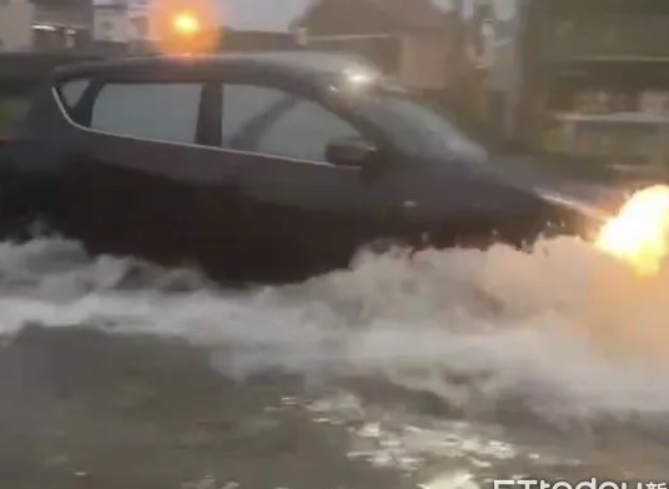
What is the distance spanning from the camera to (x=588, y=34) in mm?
15705

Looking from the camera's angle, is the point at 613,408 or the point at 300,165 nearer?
the point at 613,408

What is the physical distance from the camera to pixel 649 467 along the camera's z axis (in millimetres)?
4776

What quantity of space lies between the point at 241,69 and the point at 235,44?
3927mm

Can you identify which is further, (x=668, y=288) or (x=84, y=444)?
(x=668, y=288)

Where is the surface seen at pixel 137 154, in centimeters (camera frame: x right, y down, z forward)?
(-114, -53, 792)

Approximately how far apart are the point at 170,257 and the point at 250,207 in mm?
681

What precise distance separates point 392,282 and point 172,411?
1.64 metres

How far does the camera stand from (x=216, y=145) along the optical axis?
7.65 metres

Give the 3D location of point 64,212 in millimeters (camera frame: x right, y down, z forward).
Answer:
(-1619, -191, 8156)

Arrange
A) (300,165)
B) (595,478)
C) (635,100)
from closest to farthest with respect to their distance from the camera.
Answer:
(595,478)
(300,165)
(635,100)

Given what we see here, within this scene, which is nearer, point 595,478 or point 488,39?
point 595,478

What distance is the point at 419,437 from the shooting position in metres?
5.12

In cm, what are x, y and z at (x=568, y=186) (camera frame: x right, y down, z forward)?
(115, -29, 668)

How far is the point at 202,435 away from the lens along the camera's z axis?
5.21 metres

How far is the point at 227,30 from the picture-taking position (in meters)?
11.6

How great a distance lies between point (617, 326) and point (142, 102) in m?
3.28

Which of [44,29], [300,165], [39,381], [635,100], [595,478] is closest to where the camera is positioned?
[595,478]

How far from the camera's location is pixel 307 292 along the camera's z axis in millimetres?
7236

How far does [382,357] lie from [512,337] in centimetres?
62

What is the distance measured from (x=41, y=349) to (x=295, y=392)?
155 cm

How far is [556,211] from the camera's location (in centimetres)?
646

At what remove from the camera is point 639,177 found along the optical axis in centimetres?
805
